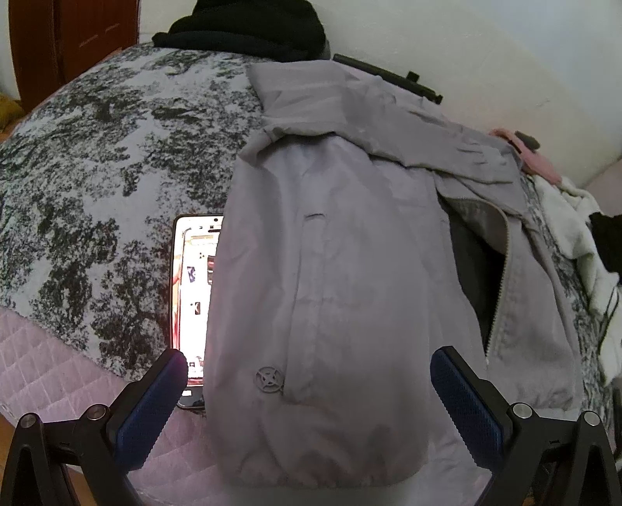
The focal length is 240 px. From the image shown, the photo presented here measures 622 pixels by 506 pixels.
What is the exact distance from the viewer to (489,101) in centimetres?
49.4

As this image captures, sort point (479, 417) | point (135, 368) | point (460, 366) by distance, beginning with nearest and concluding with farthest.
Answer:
point (479, 417) → point (460, 366) → point (135, 368)

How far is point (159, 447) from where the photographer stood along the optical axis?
0.121 m

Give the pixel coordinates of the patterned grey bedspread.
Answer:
[97,155]

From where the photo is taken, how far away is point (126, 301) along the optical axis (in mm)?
154

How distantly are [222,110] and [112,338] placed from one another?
0.287 meters

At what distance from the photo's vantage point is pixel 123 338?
0.466ft

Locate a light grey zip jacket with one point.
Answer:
[342,272]

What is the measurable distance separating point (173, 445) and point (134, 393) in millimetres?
114

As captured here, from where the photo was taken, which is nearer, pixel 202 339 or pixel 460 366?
pixel 460 366

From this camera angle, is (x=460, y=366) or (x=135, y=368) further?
(x=135, y=368)

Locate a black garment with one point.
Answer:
(248, 27)

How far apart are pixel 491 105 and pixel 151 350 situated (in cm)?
95.2

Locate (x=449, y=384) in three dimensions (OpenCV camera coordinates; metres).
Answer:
(0.053, 0.045, 0.073)

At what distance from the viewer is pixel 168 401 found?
0.256 ft

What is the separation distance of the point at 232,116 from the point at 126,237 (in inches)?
7.88

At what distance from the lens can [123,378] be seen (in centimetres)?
13.1

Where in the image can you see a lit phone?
[194, 295]

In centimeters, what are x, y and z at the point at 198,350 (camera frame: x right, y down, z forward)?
(-7.8, 6.5, 16.0)

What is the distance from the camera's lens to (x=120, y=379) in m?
0.129

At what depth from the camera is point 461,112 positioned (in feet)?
1.848
